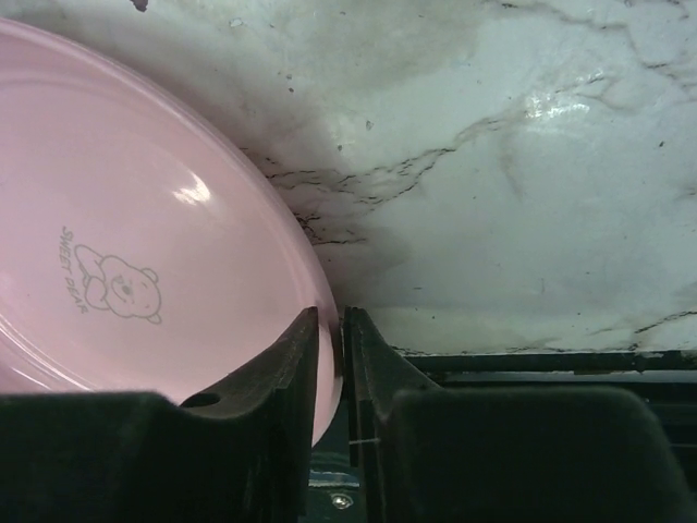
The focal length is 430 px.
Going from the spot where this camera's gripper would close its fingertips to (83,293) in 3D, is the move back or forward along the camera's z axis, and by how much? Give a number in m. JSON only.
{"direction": "forward", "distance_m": 0.029}

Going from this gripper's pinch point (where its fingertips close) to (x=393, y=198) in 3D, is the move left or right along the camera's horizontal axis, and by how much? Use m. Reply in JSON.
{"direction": "right", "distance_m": 0.019}

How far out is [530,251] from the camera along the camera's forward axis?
0.136 metres

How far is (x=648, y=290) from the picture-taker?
13.5 centimetres

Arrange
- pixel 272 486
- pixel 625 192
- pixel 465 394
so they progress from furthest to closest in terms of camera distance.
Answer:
pixel 625 192, pixel 272 486, pixel 465 394

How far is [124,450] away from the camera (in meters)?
0.033

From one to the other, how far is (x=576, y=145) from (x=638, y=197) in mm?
25

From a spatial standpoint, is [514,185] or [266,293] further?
[266,293]

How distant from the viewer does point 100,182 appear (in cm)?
14.7

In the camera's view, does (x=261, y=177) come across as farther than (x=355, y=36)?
Yes

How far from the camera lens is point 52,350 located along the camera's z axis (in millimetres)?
200

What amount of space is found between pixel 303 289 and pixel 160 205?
57 mm

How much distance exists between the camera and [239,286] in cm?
15.8

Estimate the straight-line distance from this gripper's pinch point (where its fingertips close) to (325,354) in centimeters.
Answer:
1.4

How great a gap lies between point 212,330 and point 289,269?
0.162 feet

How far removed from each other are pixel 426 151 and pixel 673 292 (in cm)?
9.1

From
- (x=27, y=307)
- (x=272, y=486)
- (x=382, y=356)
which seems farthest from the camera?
(x=27, y=307)

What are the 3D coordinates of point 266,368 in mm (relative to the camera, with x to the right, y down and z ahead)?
(-19, 23, 93)

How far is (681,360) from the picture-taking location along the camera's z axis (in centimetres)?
14.9

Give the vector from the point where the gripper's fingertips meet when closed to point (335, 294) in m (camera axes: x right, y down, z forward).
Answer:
(0.000, -0.008, 0.012)

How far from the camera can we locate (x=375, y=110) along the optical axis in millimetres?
122

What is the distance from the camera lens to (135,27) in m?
0.122

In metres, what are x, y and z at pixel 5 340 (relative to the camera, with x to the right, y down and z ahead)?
(-0.164, 0.036, 0.199)

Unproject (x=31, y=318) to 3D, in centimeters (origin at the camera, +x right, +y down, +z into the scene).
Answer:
(-14.7, 2.5, 19.3)

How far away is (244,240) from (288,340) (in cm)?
4.9

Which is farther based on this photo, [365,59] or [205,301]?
[205,301]
